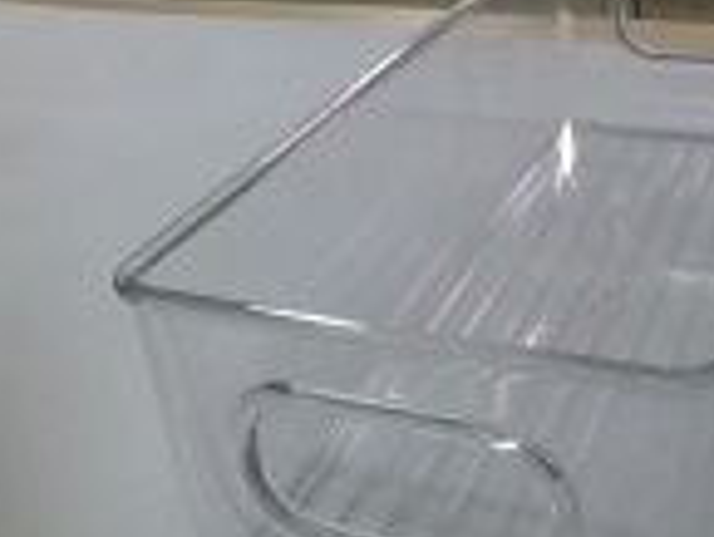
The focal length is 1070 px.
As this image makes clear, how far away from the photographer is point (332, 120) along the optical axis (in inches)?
9.02

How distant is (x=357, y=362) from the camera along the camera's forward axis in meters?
0.159

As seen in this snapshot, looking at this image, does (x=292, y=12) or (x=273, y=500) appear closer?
(x=273, y=500)

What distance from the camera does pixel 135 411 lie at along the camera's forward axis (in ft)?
0.880

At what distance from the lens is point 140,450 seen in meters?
0.255

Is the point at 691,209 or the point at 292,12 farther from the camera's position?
the point at 292,12

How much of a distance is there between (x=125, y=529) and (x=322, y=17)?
44.1 cm

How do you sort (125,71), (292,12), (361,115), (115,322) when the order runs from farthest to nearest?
(292,12), (125,71), (115,322), (361,115)

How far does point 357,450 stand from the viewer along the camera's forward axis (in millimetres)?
204

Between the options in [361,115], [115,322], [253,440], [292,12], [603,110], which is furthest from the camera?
[292,12]

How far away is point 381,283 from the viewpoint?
26.2 cm

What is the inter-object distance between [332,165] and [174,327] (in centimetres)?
7.4

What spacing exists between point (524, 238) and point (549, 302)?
37 mm

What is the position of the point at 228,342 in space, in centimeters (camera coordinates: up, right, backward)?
(-1.1, -2.0, -16.7)

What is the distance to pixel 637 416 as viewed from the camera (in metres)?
0.141

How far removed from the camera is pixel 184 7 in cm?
67.1

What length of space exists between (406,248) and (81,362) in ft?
0.308

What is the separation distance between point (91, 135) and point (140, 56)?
9.9 centimetres

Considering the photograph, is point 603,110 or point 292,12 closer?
point 603,110

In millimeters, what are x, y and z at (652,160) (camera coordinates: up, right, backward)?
(36, 99, -356)

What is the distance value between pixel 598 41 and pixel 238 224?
0.707ft

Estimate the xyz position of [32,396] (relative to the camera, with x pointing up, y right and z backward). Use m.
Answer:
(-0.033, -0.084, -0.279)

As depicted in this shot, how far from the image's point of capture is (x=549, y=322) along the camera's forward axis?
281 millimetres
